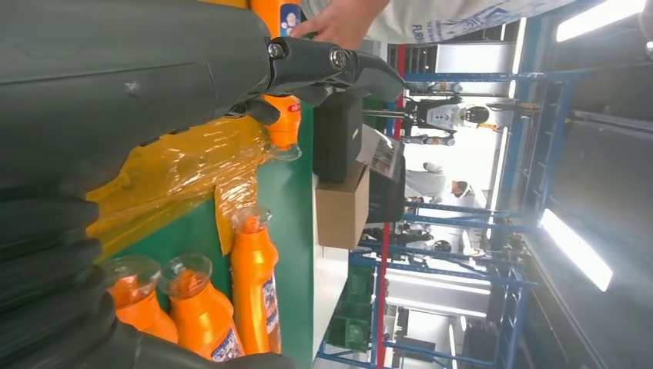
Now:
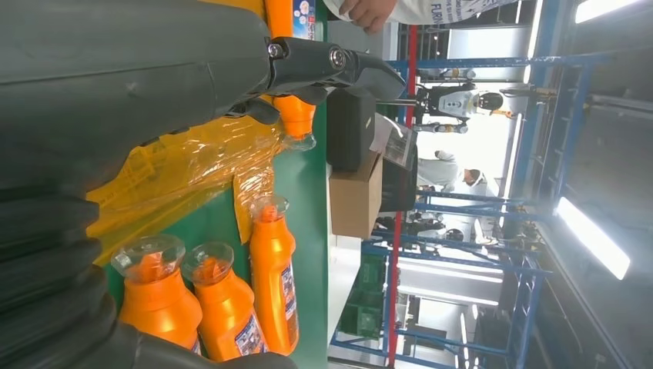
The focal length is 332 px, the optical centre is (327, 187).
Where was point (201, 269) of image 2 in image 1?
[178, 282]
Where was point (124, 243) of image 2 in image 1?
hidden
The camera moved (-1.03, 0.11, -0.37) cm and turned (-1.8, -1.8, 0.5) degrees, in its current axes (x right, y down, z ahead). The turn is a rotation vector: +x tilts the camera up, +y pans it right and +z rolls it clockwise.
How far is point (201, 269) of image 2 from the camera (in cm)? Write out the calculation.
Match in image 1: (178, 282)
Lens distortion: small
Without the rotation = (178, 282) rotated by (1.8, 1.8, -0.5) degrees = (192, 271)
Shift in x = 192 - 201 = -9 px, too small to triangulate
Estimated depth ~ 38.9 cm
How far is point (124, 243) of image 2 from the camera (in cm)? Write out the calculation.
Match in image 1: hidden, so can't triangulate
Estimated depth ~ 32.2 cm
